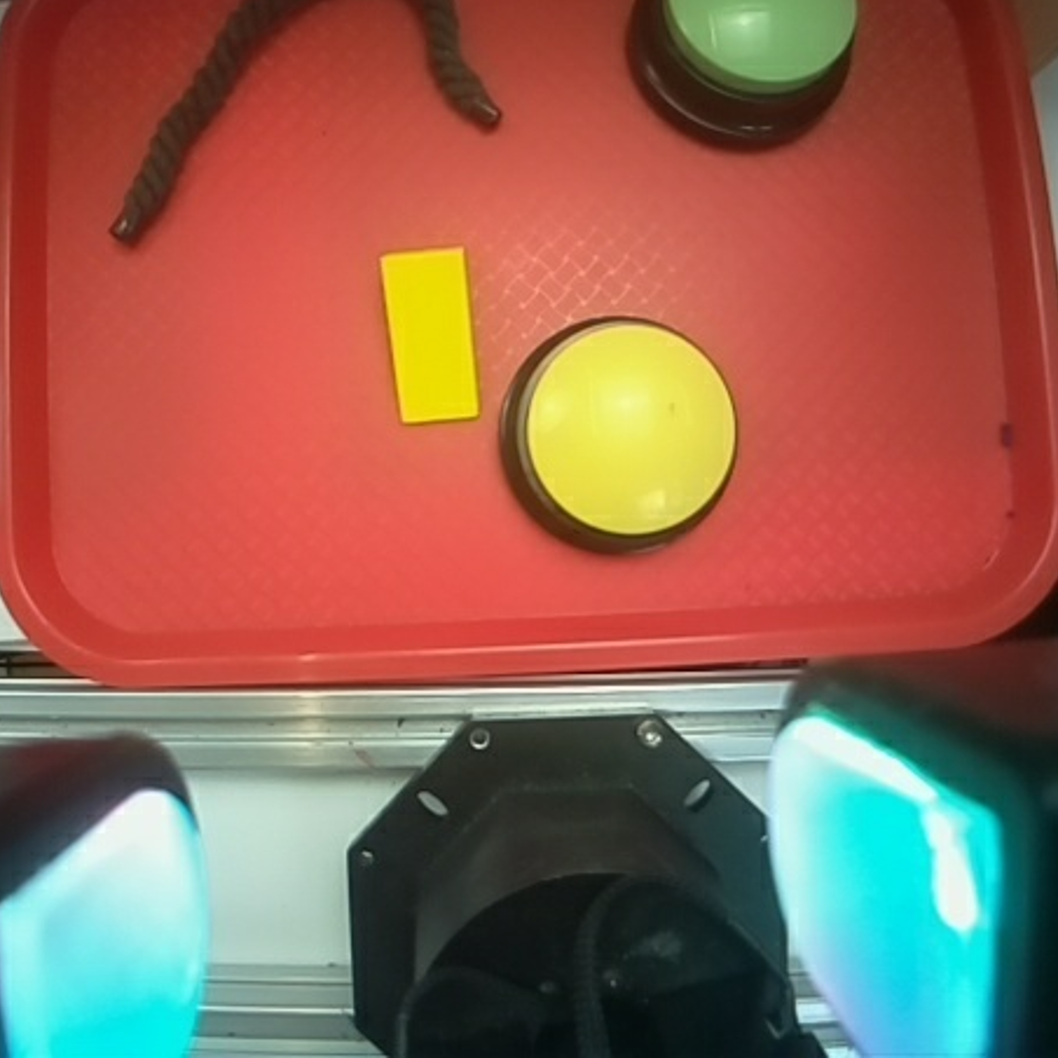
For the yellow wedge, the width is 0.031m.
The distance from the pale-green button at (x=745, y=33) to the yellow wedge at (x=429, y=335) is 0.155m.
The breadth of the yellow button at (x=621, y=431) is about 0.074m.
